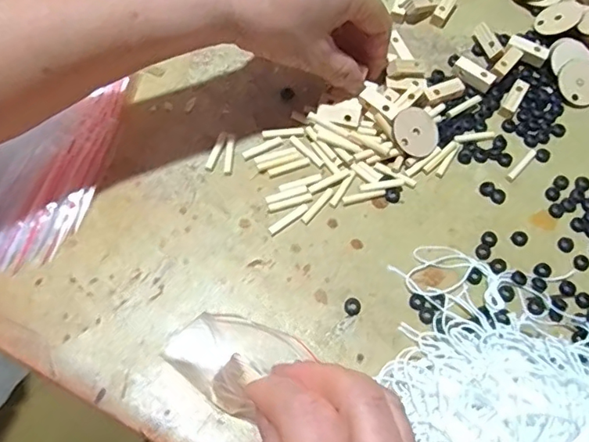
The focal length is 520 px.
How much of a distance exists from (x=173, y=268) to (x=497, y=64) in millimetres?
275

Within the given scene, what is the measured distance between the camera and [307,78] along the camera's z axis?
38.7 centimetres

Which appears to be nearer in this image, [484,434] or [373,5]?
[484,434]

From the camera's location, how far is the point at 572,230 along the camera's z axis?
35.1 centimetres

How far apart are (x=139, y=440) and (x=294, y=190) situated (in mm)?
237

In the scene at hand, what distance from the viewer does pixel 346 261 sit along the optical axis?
337 millimetres

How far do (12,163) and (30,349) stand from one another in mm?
122

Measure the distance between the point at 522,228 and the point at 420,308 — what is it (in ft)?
0.310

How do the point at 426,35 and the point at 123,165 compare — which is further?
the point at 426,35

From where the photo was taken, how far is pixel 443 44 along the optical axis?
41.2cm

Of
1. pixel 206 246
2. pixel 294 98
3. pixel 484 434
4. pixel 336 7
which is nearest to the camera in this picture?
pixel 484 434

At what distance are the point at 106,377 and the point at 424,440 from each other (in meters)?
0.181

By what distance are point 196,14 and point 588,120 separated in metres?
0.296

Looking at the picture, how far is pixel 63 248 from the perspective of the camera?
13.05 inches

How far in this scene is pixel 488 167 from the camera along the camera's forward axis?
369 millimetres

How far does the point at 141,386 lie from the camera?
297 millimetres

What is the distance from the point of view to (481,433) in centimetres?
27.3

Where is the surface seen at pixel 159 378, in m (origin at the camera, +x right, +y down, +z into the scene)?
(-0.077, 0.090, 0.300)

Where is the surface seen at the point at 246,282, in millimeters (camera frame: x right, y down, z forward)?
(-30, 38, 328)

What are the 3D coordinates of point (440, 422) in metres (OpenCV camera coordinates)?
(0.079, 0.110, 0.284)

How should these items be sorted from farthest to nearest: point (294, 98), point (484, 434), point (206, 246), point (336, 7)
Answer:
1. point (294, 98)
2. point (206, 246)
3. point (336, 7)
4. point (484, 434)

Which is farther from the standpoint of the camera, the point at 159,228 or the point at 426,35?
the point at 426,35

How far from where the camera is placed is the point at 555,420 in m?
0.265
